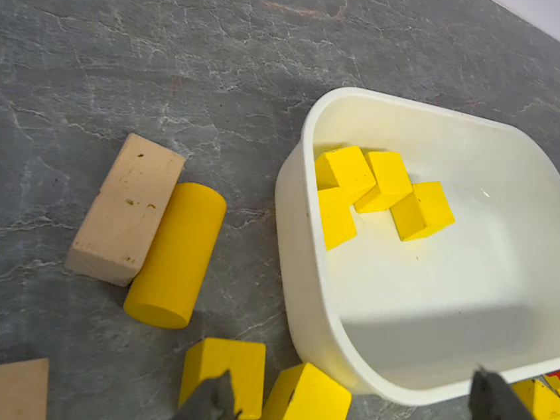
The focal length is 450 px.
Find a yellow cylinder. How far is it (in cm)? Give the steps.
Pixel: (166, 282)
Edges: (151, 245), (207, 267)
Size in the image = sqrt((207 - 151)**2 + (267 - 245)**2) = 60 px
Physical size ~ 2.8 cm
Depth = focal length * physical size / size in the image = 450 * 2.8 / 60 = 21.0 cm
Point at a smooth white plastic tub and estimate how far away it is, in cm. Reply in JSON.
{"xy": [493, 294], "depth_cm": 35.5}
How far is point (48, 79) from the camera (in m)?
0.241
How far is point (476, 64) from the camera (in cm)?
52.5
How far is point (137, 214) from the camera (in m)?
0.205
